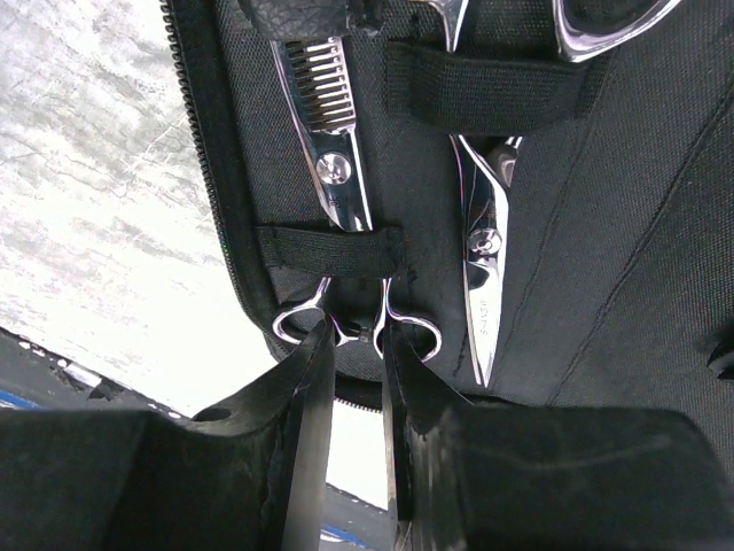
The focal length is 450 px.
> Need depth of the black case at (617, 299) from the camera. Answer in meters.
Roughly 0.129 m from the viewpoint.
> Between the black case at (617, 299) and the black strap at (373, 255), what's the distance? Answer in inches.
My estimate is 2.8 in.
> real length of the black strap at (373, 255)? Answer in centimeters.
It comes to about 4.3 cm.
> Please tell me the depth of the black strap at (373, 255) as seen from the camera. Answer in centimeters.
12.5 cm from the camera.
